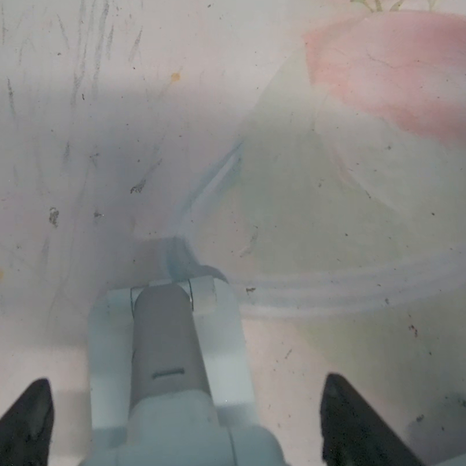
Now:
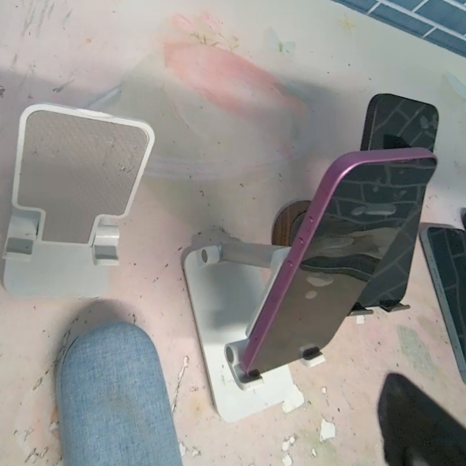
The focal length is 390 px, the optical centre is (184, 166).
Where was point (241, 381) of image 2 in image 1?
out of view
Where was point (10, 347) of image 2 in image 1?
out of view
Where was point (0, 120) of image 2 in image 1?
[59, 269]
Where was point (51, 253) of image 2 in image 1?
out of view
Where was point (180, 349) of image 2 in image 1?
out of view
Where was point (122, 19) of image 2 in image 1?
[224, 16]
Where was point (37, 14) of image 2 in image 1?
[90, 55]
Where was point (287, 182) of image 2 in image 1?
out of view
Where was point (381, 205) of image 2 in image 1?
out of view
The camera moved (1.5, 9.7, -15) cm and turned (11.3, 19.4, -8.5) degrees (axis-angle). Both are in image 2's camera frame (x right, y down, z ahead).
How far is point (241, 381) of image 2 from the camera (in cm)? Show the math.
Match in image 1: out of view, so can't triangulate
Estimated depth ~ 23.6 cm
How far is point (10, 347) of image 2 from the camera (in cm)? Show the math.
Match in image 1: out of view, so can't triangulate
Estimated depth ~ 23.7 cm
